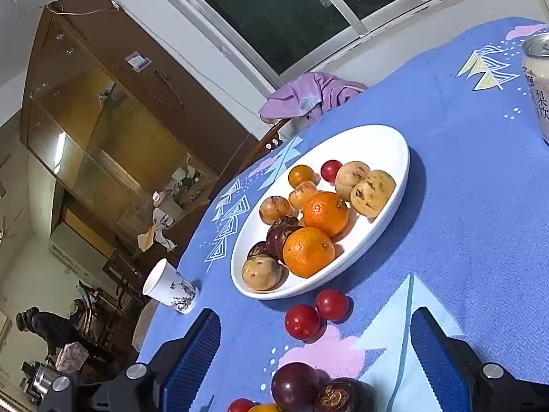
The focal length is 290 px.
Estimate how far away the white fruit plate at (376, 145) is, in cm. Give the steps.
Real size ≈ 24.0 cm
Edge pixels: (244, 294), (400, 134)
Size in the image = sqrt((400 - 244)^2 + (294 - 134)^2) = 223 px
Distance = focal length * real size / size in the image = 290 * 24.0 / 223 = 31.2 cm
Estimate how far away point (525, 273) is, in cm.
15.7
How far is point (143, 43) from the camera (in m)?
1.057
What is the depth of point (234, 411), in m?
0.213
